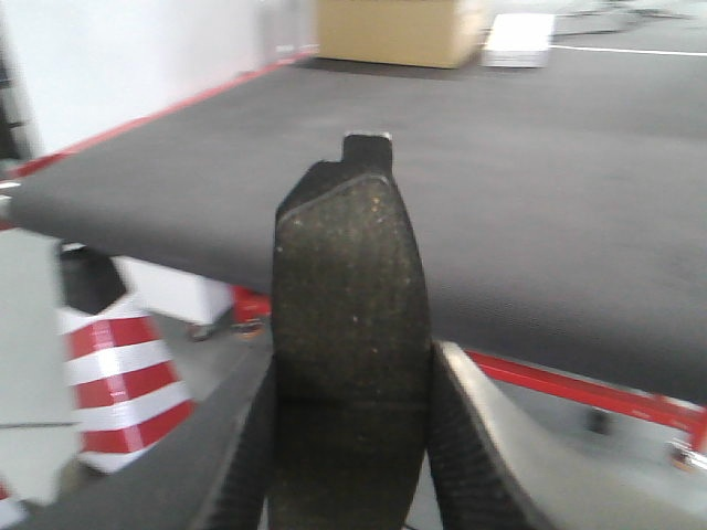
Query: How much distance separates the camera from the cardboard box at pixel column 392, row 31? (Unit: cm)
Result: It's 151.1 cm away.
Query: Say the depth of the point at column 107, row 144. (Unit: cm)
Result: 110.9 cm or so.
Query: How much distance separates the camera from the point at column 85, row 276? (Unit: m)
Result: The depth is 1.081 m.
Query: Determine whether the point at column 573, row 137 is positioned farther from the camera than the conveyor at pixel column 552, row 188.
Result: yes
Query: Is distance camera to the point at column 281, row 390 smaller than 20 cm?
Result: yes
